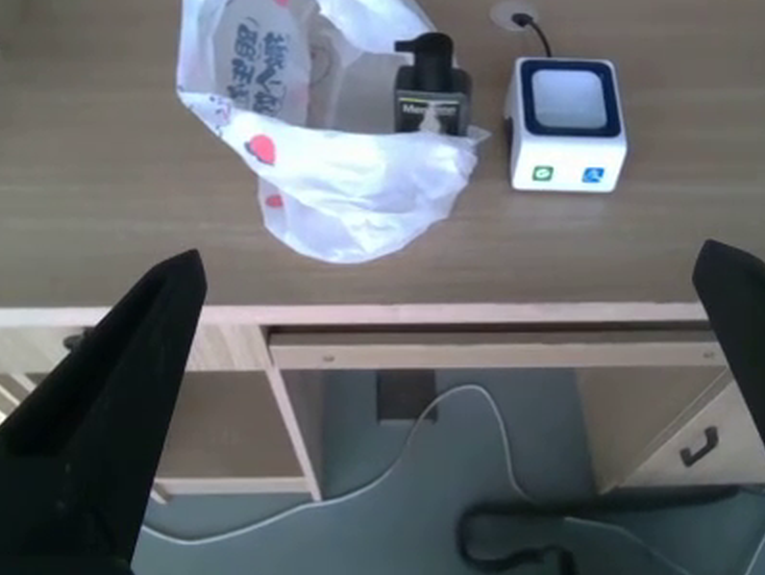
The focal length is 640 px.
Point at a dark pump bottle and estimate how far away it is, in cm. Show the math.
Position in the image: (433, 89)
Endpoints: (396, 84), (469, 84)
Apparent size = 469 - 396 = 73 px
Actual size ~ 6.0 cm
Depth = focal length * actual size / apparent size = 640 * 6.0 / 73 = 52.6 cm
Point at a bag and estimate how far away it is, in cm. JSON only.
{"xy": [296, 14], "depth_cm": 64.3}
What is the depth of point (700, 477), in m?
1.071
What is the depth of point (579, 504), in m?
1.141
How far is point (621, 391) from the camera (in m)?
1.035
